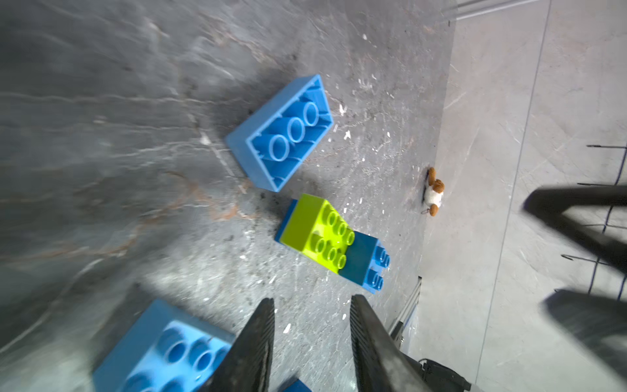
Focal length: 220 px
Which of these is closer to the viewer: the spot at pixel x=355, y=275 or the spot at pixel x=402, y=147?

spot at pixel x=355, y=275

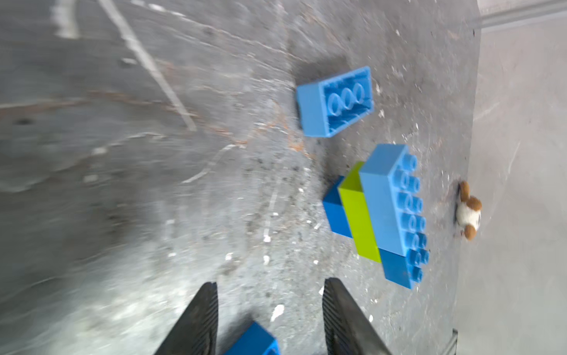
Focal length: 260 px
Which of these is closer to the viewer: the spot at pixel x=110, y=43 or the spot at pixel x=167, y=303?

spot at pixel x=110, y=43

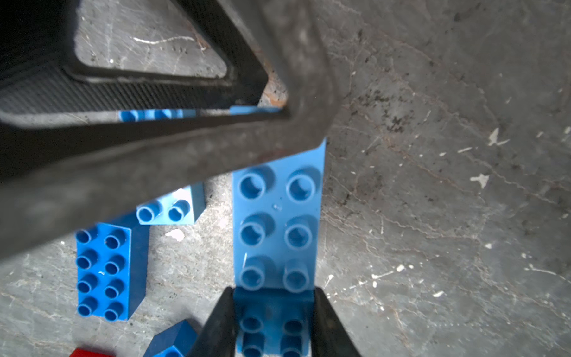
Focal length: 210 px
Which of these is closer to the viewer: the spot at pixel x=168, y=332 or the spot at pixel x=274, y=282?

spot at pixel x=274, y=282

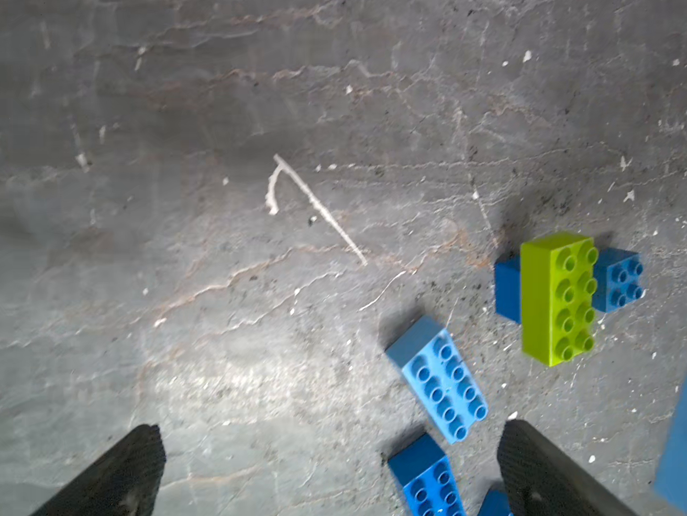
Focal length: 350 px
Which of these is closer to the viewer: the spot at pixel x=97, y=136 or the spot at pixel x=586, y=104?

spot at pixel x=97, y=136

